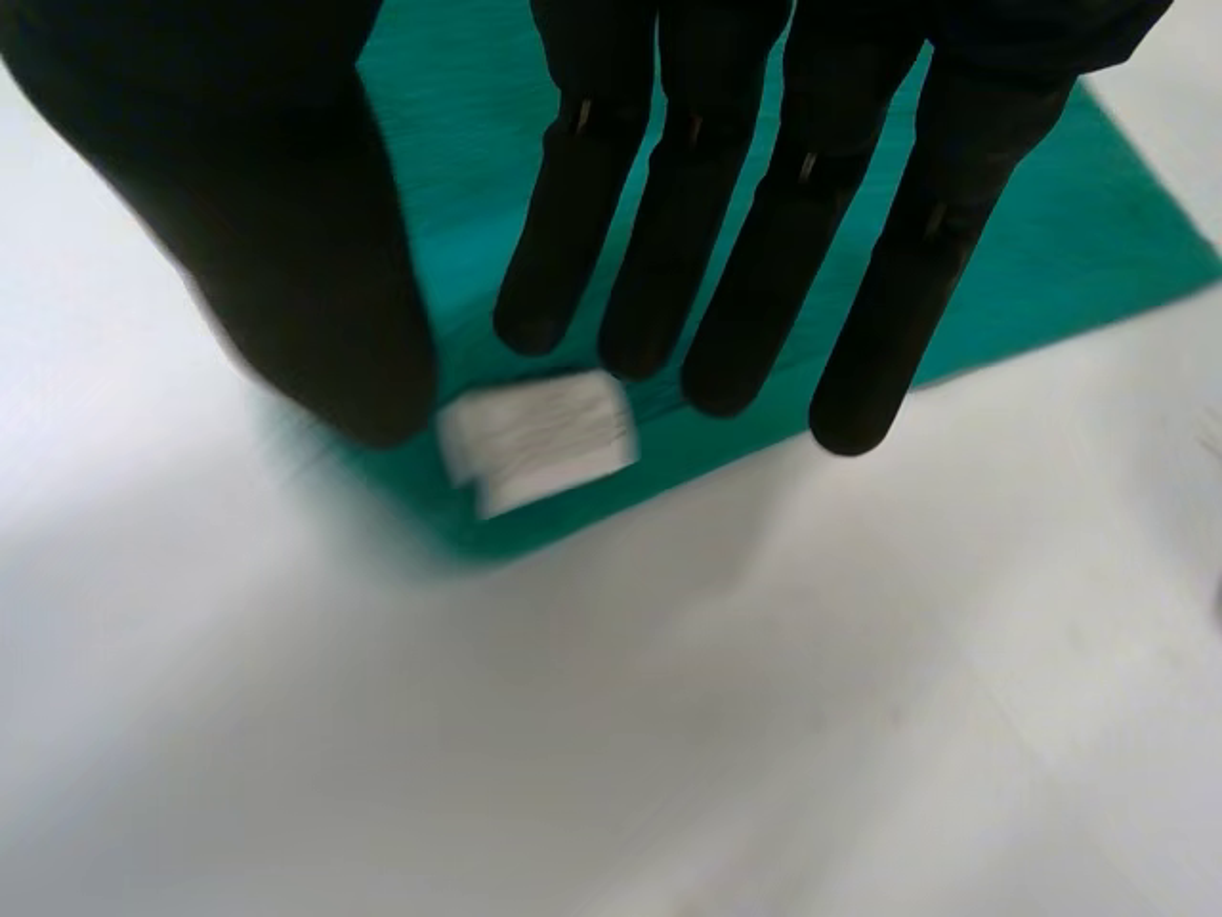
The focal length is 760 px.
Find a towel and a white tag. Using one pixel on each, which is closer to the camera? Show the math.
Towel: pixel (1070, 230), depth: about 29.9 cm
White tag: pixel (539, 434), depth: about 18.8 cm
Comparison: 18.8 < 29.9
Closer: white tag
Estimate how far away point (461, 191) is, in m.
0.219
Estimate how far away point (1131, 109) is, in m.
0.346
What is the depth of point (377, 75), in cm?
22.6
